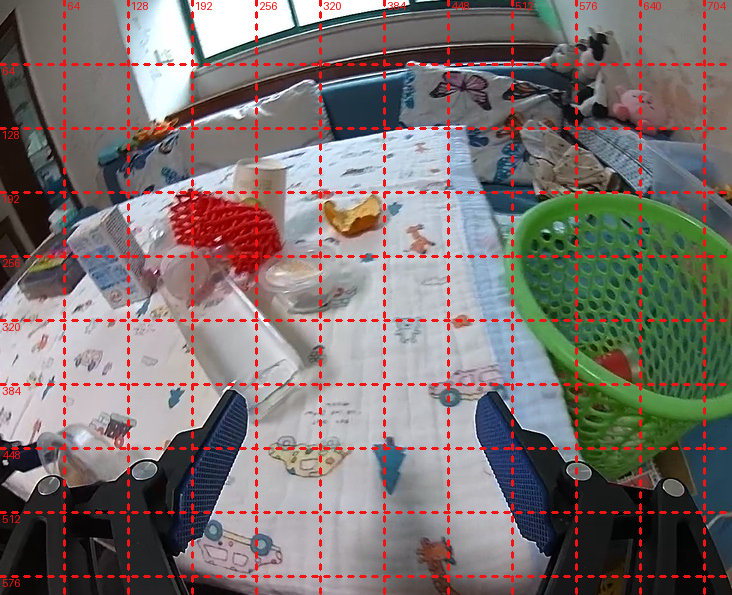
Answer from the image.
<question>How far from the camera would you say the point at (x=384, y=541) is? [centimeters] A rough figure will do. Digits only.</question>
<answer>15</answer>
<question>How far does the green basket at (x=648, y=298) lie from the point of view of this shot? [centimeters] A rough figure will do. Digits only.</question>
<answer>34</answer>
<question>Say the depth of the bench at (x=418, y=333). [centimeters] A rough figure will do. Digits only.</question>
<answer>25</answer>
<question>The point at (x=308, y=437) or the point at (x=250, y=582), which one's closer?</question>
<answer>point at (x=250, y=582)</answer>
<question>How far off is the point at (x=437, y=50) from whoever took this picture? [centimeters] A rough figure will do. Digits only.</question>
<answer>135</answer>
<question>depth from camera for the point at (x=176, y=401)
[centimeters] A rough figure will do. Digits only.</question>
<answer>24</answer>
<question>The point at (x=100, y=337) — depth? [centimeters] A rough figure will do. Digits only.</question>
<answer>33</answer>
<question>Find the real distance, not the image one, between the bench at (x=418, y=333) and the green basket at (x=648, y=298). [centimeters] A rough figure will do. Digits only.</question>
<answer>32</answer>
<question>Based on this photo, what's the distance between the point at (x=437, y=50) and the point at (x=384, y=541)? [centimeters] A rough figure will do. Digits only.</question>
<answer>175</answer>
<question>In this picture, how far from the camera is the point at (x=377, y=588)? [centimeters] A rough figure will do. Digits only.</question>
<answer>13</answer>
